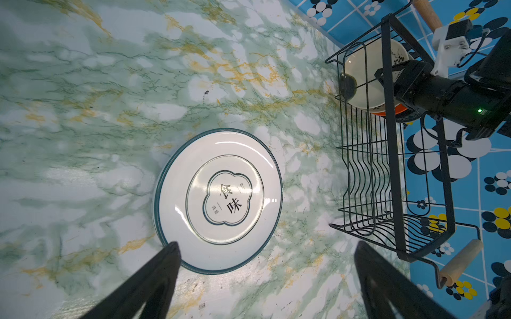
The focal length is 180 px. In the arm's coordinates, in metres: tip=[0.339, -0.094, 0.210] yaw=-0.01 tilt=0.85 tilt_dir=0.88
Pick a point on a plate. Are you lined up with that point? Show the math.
Plate: at (217, 203)
Spot straight below the gripper: (188, 209)
Error right in the picture: about 0.037 m
Error up in the picture: about 0.004 m
Picture right, in the arm's axes = (cos(yaw), sin(yaw)) = (cos(-0.01), sin(-0.01)) = (1.000, -0.010)
Picture up, in the arm's axes = (-sin(yaw), cos(yaw)) = (0.010, 1.000)
Move = error right * picture right + error up * picture up = 0.037 * (1.000, -0.010) + 0.004 * (0.010, 1.000) = (0.037, 0.004) m
New position = tip + move = (0.339, -0.094) + (0.037, 0.004) = (0.376, -0.090) m
Distance to move = sqrt(0.037^2 + 0.004^2) = 0.037 m
Lined up (within 0.02 m)? 0.037 >= 0.02, so no
